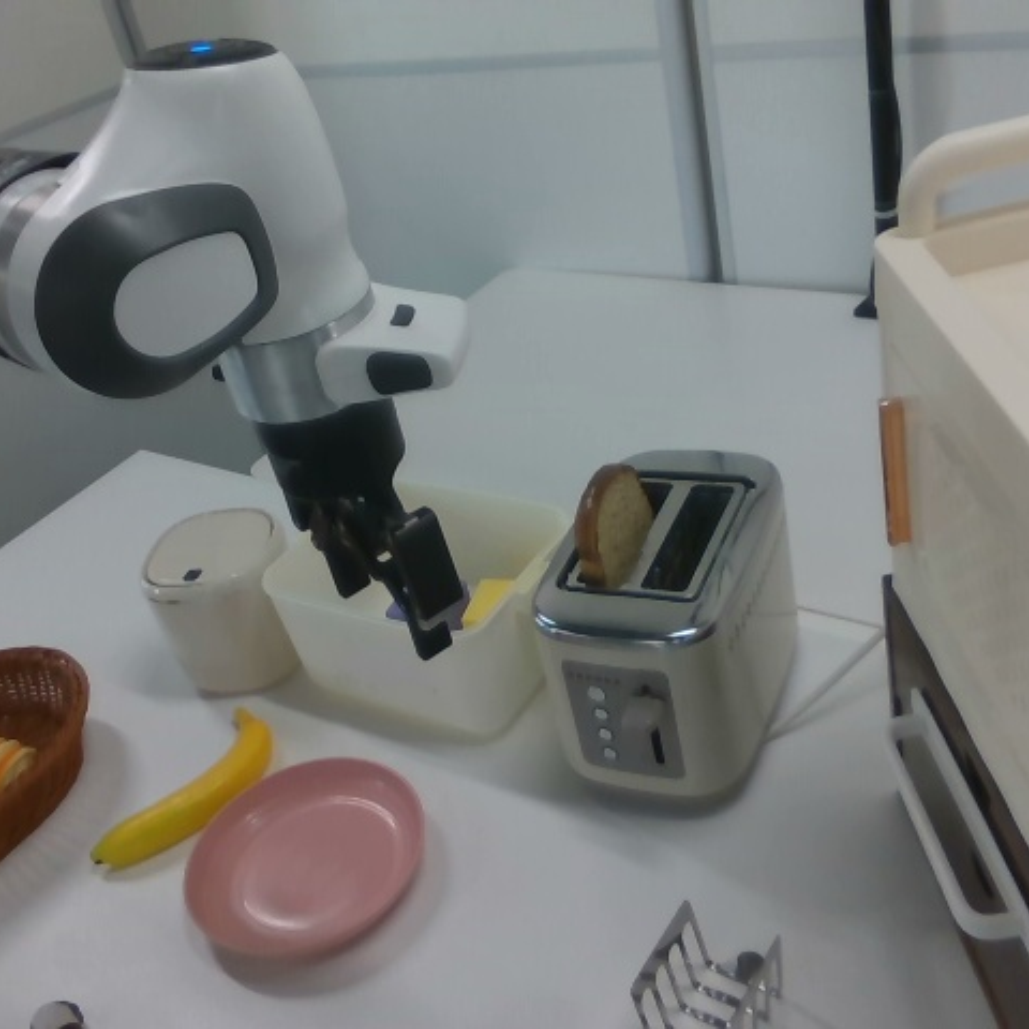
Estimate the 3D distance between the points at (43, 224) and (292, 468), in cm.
19.0
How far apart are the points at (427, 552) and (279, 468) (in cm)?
9.1
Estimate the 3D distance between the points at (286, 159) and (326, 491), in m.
0.18
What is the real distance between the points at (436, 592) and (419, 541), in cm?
3.8
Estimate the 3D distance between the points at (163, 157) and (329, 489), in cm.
19.9
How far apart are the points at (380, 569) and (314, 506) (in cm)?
5.7
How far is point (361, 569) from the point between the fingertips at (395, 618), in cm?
4.6
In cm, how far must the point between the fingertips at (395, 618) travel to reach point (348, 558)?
5.0
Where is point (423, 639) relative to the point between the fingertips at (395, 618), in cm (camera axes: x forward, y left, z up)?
-4.8, -1.9, -0.8
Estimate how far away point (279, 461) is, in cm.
69.5
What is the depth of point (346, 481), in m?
0.69
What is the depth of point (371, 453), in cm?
69.0
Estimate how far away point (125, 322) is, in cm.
55.3
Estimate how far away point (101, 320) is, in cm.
54.9
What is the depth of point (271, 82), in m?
0.58
